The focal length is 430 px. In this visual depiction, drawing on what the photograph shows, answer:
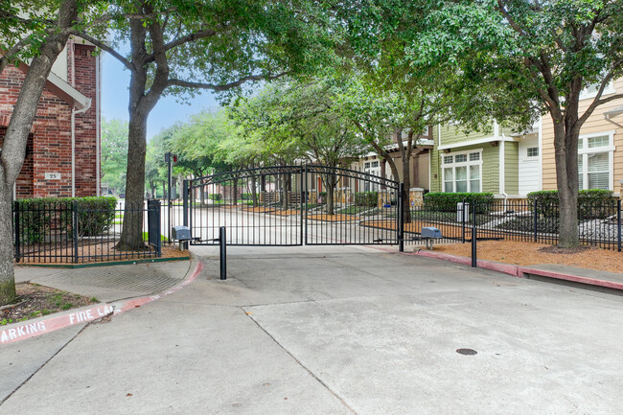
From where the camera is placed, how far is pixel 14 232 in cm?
978

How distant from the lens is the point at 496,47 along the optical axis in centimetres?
913

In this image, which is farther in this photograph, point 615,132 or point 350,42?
point 615,132

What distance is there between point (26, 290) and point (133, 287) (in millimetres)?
1556

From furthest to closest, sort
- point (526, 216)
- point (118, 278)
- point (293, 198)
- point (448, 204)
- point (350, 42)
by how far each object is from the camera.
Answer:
point (293, 198) → point (448, 204) → point (526, 216) → point (350, 42) → point (118, 278)

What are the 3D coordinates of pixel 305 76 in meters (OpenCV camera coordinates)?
(-0.17, -3.65, 11.93)

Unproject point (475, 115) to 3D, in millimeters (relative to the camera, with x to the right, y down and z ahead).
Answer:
(5482, -3068, 14297)

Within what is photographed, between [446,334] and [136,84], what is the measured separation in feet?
31.8

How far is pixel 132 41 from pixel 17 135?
6207 millimetres

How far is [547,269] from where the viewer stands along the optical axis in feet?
30.5

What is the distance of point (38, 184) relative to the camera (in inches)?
523

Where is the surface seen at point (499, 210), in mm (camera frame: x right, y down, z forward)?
(8216, 125, 18703)

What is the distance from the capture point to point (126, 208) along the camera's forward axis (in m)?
10.6

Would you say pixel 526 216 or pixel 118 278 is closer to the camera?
pixel 118 278

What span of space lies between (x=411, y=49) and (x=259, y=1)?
3.30 m

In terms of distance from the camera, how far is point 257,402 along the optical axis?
11.4ft

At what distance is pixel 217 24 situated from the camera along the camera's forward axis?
30.3 ft

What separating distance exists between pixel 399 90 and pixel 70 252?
11.5m

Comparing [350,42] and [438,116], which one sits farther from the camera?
[438,116]

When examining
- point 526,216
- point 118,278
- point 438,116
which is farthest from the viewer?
point 438,116

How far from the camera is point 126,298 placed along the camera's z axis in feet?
21.6

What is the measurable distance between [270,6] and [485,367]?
28.9 feet

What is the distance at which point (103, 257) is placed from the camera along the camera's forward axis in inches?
386
